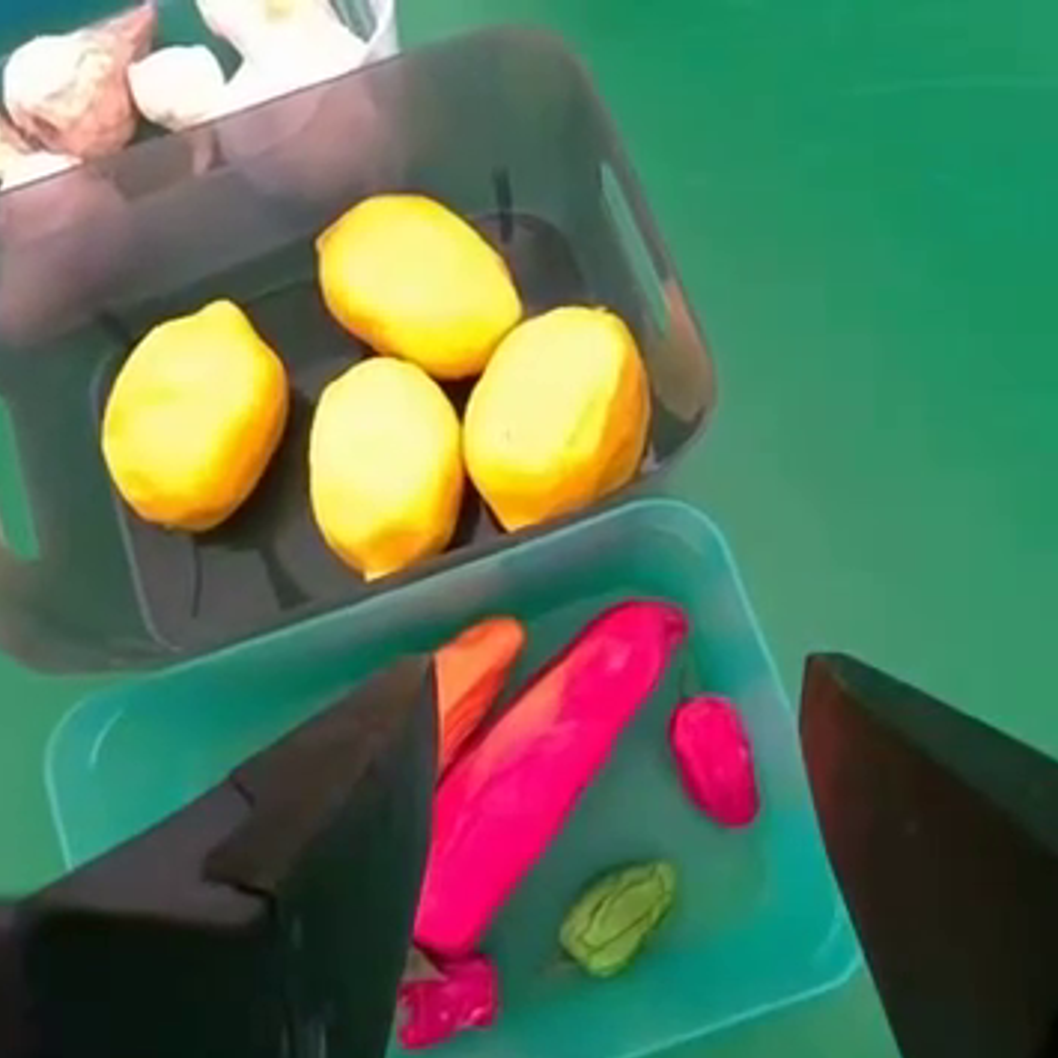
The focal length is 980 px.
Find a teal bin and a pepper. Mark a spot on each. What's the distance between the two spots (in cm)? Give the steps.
Teal bin: at (755, 943), depth: about 29.5 cm
Pepper: at (621, 907), depth: about 28.8 cm
Difference across the image: about 4.4 cm
Depth difference = 29.5 - 28.8 = 0.7 cm
Straight-line distance = sqrt(difference across the image^2 + depth difference^2) = sqrt(4.4^2 + 0.7^2) = 4.5 cm
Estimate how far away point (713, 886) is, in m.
0.303
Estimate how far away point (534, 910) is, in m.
0.306
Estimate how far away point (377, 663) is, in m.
0.314
